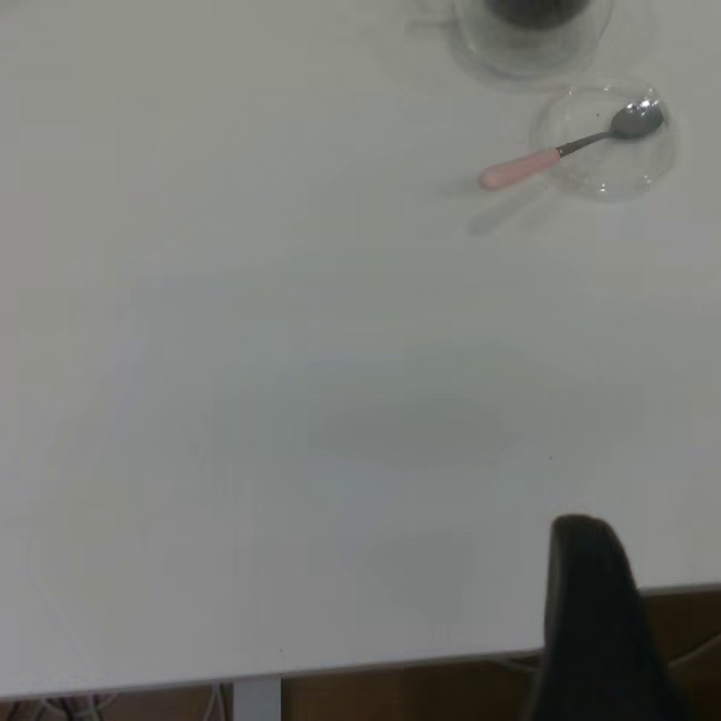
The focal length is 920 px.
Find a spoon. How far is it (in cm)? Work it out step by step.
Position in the image: (636, 120)
Edges: (479, 177), (661, 111)
Size in pixels = sqrt((661 - 479)**2 + (177 - 111)**2) = 194 px
Physical size ~ 12.7 cm
Depth = focal length * physical size / size in pixels = 920 * 12.7 / 194 = 60.2 cm
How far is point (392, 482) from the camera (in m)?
0.491
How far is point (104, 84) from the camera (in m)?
0.611
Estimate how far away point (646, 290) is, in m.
0.534
